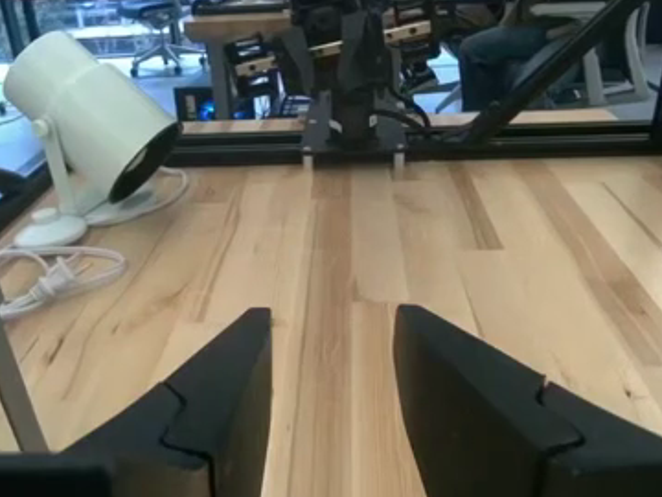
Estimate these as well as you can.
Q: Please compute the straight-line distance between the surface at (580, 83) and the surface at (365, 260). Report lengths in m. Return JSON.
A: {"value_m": 1.872}
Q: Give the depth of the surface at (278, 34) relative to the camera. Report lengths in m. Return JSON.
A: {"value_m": 0.487}
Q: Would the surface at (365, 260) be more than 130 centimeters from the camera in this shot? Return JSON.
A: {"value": false}
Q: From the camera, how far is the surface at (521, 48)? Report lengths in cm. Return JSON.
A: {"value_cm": 216.5}
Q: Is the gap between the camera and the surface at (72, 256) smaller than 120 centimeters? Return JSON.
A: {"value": true}
